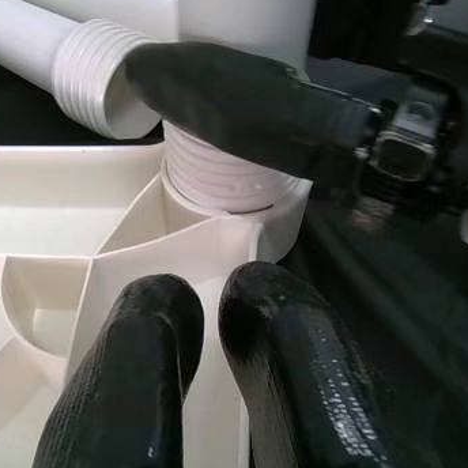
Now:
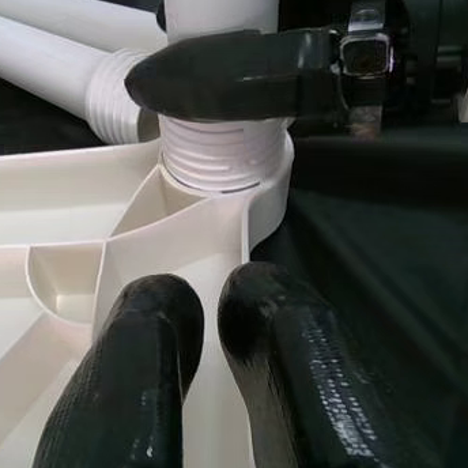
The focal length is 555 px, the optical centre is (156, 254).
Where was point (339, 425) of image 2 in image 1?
on the gripper
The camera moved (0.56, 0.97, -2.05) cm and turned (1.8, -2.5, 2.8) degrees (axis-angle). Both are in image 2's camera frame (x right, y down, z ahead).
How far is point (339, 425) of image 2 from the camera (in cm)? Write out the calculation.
Same point in image 1: it moves with the camera, so can't triangulate
Depth by eye: about 5.9 cm
